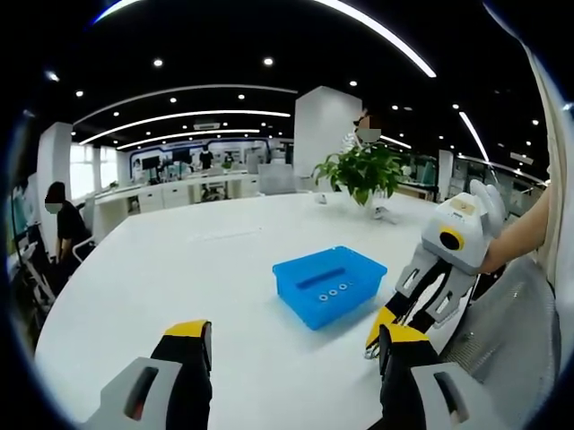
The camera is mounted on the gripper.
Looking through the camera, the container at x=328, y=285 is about 34.8 centimetres away.
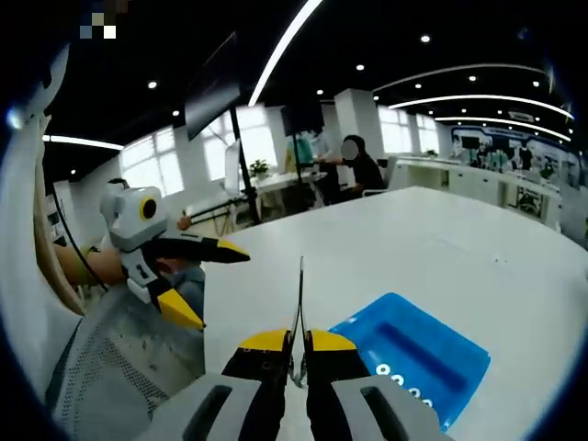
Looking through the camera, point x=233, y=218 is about 213.5 centimetres away.
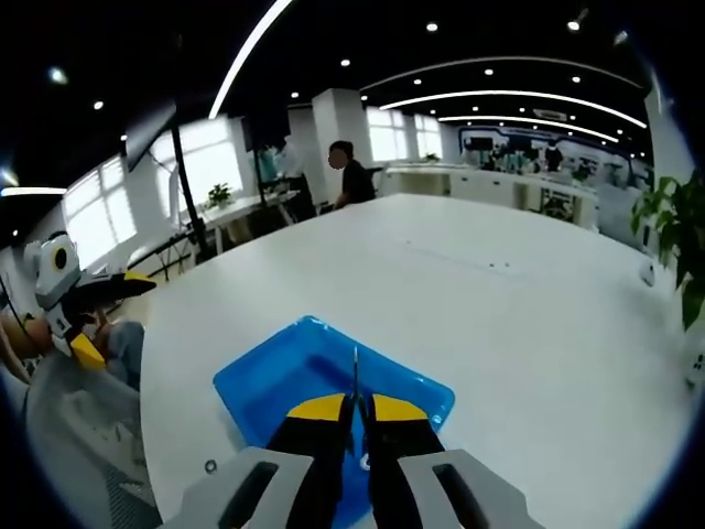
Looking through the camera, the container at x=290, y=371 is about 23.4 centimetres away.
